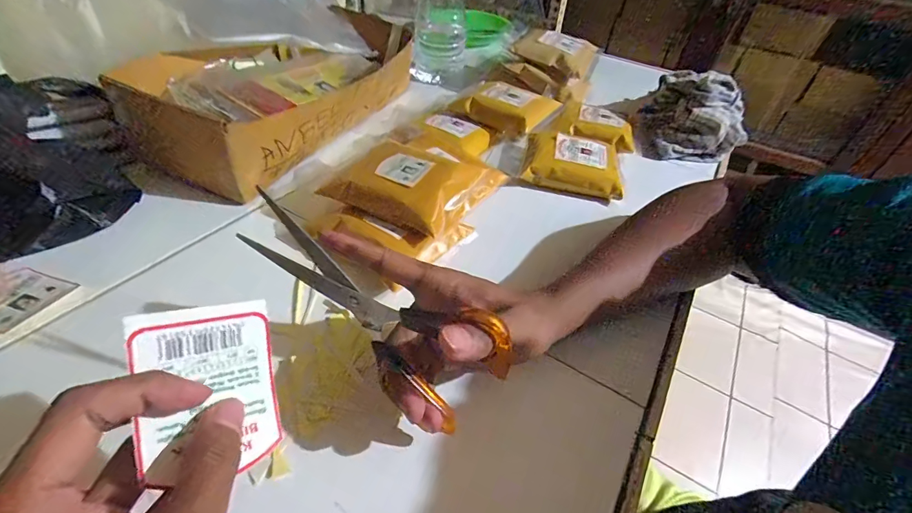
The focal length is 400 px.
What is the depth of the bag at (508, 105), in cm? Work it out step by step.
Opposite edges: (471, 95), (545, 120)
Real size ~ 10.8 cm
Size in the image = sqrt((545 - 471)**2 + (120 - 95)**2) = 78 px
Depth = focal length * real size / size in the image = 400 * 10.8 / 78 = 55.4 cm
